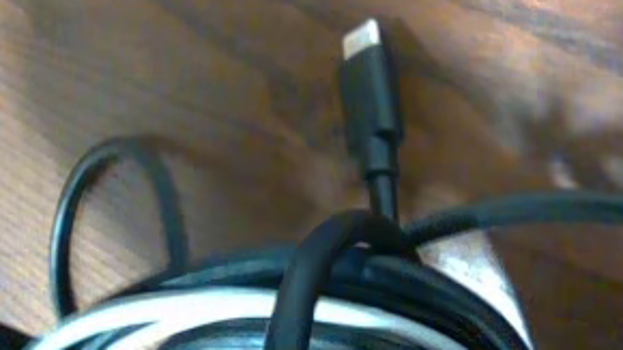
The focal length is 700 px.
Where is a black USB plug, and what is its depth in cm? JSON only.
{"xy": [374, 127], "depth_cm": 12.2}
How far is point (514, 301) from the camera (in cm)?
12.2
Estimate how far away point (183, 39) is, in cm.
15.6
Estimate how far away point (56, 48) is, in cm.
18.2
